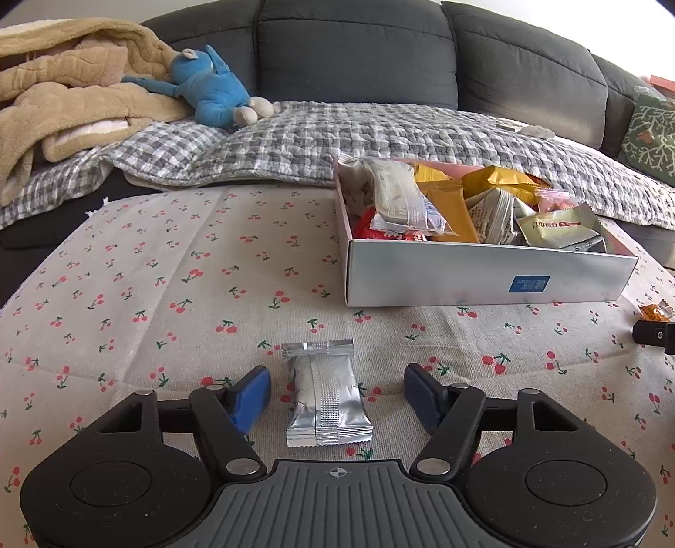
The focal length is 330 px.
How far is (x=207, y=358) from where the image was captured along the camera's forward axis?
0.554 ft

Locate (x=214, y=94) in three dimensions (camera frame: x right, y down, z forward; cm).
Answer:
(-26.2, -38.8, 58.6)

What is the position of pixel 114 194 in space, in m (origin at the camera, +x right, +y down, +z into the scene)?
(-0.326, -0.122, 0.386)

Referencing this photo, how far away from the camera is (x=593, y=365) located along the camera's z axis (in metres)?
0.15

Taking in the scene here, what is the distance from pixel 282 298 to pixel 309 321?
0.03 m

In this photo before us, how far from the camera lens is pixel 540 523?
0.116 ft

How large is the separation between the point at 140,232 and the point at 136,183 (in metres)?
0.15

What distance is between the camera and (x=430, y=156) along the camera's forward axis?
0.39m

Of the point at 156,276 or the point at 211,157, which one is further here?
the point at 211,157

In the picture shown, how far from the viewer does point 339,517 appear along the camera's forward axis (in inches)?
1.77

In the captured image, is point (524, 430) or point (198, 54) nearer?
point (524, 430)

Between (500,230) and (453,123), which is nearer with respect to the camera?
(500,230)

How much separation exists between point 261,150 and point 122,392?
33.1 centimetres

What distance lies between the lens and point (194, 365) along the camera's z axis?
16.4 cm

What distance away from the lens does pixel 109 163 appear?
1.241 feet

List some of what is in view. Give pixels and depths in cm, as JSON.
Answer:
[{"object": "cherry-print tablecloth", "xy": [173, 271], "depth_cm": 23.7}, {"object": "open white box", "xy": [482, 276], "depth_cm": 18.8}, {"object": "silver foil packet", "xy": [324, 398], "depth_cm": 13.1}]

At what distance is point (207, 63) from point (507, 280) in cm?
80.1

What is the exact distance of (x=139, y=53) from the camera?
2.070 feet
